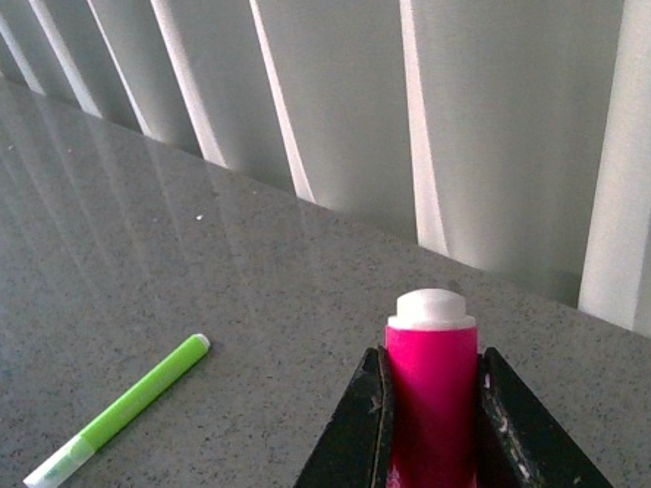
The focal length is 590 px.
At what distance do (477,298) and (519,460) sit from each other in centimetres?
36.0

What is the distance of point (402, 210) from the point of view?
1.677 ft

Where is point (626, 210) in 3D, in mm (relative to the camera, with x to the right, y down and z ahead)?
(167, -19, 311)

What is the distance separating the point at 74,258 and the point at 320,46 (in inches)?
12.05

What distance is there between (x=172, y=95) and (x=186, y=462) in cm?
48.5

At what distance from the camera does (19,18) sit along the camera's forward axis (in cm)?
90.6

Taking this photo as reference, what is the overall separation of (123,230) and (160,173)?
0.361ft

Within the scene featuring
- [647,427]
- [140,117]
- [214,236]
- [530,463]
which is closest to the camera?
[530,463]

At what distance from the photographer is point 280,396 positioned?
1.238 feet

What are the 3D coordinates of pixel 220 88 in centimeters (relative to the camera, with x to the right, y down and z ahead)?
(-10.4, -15.6, 59.3)

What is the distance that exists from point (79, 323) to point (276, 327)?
16.7cm

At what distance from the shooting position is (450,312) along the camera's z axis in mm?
92

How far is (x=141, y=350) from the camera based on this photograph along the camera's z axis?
43.8 cm

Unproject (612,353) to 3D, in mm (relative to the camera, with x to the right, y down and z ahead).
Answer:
(180, 69, 354)

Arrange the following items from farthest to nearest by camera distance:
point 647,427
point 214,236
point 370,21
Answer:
point 214,236 → point 370,21 → point 647,427

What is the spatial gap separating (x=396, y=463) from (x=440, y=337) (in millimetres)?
22

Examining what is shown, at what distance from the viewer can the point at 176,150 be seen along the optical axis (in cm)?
71.4

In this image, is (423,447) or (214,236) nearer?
(423,447)

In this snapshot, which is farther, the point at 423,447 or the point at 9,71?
the point at 9,71

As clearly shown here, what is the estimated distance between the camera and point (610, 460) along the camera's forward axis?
0.300 meters

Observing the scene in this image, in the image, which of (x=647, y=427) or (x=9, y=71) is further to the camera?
(x=9, y=71)

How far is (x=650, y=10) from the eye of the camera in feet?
0.779

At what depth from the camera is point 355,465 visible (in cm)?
7.0
